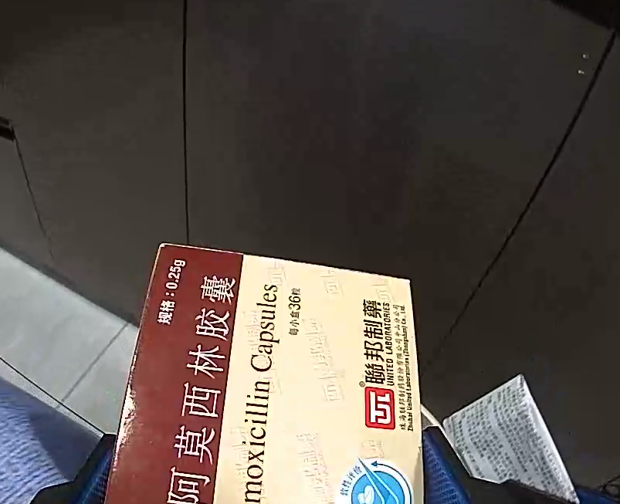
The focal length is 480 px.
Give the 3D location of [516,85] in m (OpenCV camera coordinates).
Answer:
(0.152, -0.127, 0.314)

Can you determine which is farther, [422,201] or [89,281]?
[89,281]

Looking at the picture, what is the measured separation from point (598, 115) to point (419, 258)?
22.6 cm

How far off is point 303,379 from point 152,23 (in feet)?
1.39

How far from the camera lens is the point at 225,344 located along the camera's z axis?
0.11 metres

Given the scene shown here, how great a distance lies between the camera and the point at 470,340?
0.49m

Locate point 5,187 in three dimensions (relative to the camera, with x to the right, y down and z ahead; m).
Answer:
(-0.552, -0.138, 0.741)

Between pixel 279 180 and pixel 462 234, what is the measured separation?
0.19 m

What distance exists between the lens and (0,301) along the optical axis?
33.59 inches

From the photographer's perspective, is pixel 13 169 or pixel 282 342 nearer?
pixel 282 342

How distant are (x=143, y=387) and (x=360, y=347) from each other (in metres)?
0.05

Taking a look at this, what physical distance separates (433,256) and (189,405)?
38.2 cm

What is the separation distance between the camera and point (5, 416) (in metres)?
0.17

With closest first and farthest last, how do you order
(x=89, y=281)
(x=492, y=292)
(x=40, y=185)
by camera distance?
(x=492, y=292), (x=40, y=185), (x=89, y=281)

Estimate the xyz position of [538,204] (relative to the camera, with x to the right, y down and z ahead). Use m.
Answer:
(0.190, -0.044, 0.363)

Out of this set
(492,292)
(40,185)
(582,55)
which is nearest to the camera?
(582,55)

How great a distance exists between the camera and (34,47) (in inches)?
19.18

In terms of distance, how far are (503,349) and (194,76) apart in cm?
42.5

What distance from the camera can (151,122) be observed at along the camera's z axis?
0.50 metres

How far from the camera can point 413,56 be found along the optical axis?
338 mm

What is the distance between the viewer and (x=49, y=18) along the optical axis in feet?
1.47

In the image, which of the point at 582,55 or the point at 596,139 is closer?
the point at 582,55

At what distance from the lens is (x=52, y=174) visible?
648mm
